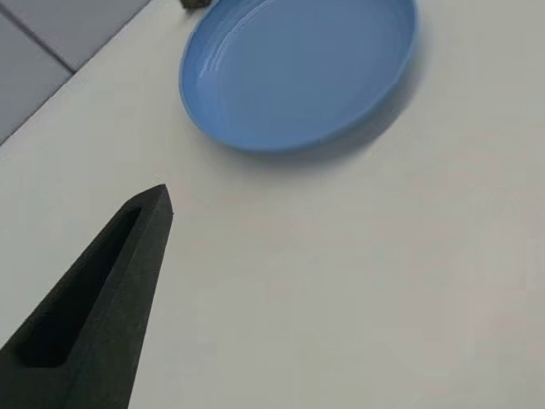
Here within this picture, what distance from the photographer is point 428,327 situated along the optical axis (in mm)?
298

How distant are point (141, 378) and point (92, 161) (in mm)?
210

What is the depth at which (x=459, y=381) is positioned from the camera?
0.28 m

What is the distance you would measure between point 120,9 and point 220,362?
38.3cm

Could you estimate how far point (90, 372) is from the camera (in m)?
0.08

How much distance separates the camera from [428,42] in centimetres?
39.2

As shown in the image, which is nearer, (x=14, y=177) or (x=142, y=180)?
(x=142, y=180)

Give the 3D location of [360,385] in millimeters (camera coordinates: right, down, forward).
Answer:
(53, 107, 300)

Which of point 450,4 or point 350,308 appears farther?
point 450,4

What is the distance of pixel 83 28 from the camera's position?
0.54 m

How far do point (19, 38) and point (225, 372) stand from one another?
1.217ft

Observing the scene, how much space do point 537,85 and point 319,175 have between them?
162 mm

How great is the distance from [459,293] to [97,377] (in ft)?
0.85

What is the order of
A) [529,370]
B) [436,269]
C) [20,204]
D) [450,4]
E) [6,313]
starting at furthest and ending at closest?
[20,204]
[6,313]
[450,4]
[436,269]
[529,370]

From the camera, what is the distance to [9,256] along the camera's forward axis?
47.2 centimetres

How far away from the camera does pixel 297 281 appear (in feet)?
1.14

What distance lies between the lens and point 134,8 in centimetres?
55.7

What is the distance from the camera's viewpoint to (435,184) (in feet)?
1.11

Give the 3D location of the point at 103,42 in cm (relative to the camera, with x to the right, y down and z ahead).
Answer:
(-17.0, -16.5, 55.8)

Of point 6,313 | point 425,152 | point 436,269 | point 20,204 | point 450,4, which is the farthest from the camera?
point 20,204

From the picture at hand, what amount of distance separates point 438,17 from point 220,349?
29.7 centimetres

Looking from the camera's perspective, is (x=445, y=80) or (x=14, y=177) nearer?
(x=445, y=80)

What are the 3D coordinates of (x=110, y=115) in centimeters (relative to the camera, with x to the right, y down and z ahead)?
(-14.7, -8.1, 50.2)
